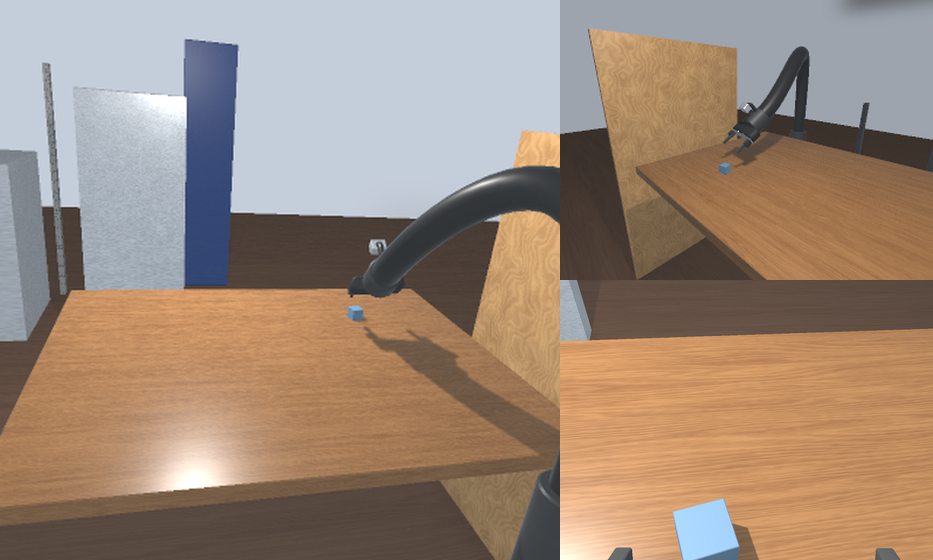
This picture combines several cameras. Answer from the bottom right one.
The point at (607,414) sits 0.256 metres from the camera.
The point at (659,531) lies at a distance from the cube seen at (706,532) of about 0.041 metres.
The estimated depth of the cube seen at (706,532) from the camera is 0.177 metres.
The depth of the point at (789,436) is 0.257 metres.
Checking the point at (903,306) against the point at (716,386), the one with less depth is the point at (716,386).
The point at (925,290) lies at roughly 1.987 metres from the camera.
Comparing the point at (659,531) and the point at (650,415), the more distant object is the point at (650,415).
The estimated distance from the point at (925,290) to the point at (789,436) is 2.116 metres.
